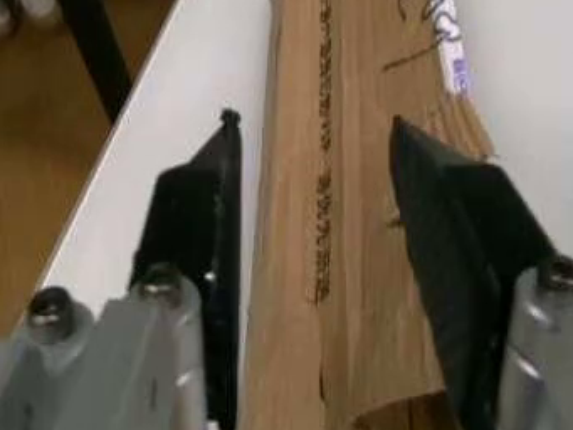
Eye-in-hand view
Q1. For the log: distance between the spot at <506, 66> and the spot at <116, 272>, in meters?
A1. 0.215 meters

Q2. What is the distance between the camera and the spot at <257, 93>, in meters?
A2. 0.308 meters

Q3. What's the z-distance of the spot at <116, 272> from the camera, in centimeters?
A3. 27.2 centimeters

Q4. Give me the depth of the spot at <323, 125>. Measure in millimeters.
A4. 234 millimeters

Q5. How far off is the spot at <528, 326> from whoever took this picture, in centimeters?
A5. 8.8 centimeters

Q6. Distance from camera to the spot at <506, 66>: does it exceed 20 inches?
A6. No

